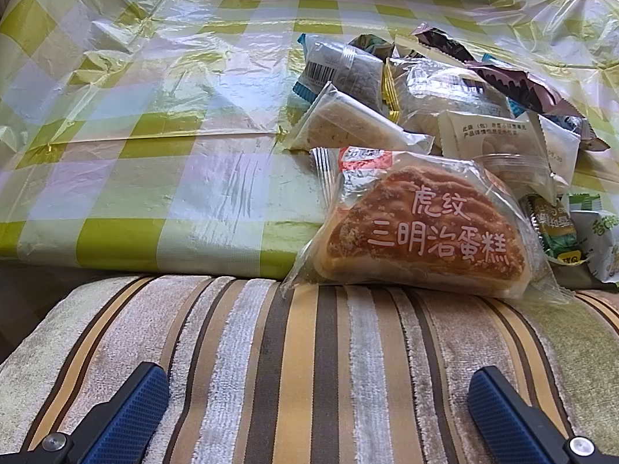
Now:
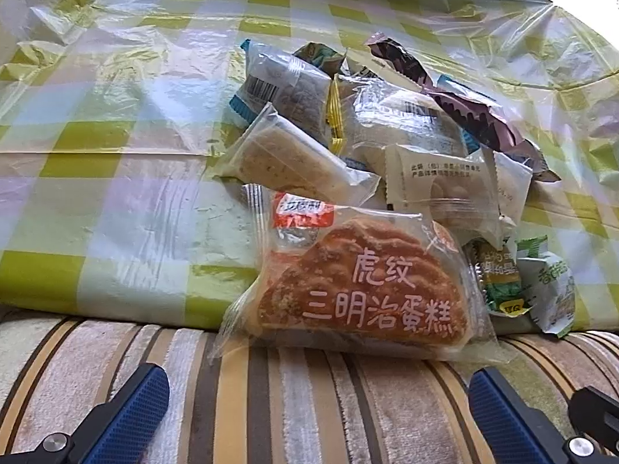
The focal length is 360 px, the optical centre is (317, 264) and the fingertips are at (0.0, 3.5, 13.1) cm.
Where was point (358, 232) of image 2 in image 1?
[415, 175]
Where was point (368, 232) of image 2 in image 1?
[425, 175]
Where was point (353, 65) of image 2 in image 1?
[402, 50]
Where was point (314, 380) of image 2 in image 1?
[380, 313]
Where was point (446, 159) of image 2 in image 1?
[493, 119]
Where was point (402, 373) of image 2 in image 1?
[464, 309]
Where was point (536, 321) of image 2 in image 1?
[594, 274]
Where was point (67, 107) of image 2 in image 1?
[139, 102]
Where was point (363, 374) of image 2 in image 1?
[427, 309]
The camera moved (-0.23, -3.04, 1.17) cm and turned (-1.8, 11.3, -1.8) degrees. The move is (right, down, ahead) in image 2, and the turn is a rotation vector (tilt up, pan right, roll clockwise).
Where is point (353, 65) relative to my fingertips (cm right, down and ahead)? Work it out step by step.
Same point in image 1: (402, 50)
Lens distortion: too large to triangulate
Depth: about 24.1 cm
Right of the camera: about 2.7 cm
Down from the camera: about -15.0 cm
Offset = (right, down, depth) - fingertips = (2.7, -15.0, 24.1) - (0.0, 3.5, 13.1) = (2.7, -18.5, 11.0) cm
Would closing now pinch that exact spot? no
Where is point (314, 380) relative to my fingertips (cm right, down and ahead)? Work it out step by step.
Same point in image 1: (380, 313)
Lens distortion: small
Without the rotation = (380, 313) rotated by (1.8, -11.3, 1.8) degrees = (307, 302)
Disparity in y = 302 - 380 = -78 px
Pixels from centre = 302 - 264 = 38 px
Depth = (focal length * move down - pixels from centre * move ahead) / disparity = (360 * (-3.04) - 38 * 1.17) / (-78) = (-1094.4 - 44.46) / (-78) = -1138.86 / (-78) = 14.6 cm
Right of the camera = (x - centre x) * depth / focal length = (314 - 317) * 14.6 / 360 = -0.1 cm
Down from the camera = (y - centre y) * depth / focal length = (380 - 264) * 14.6 / 360 = 4.7 cm
Offset = (right, down, depth) - fingertips = (-0.1, 4.7, 14.6) - (0.0, 3.5, 13.1) = (-0.1, 1.2, 1.5) cm
Would closing now pinch that exact spot? maybe
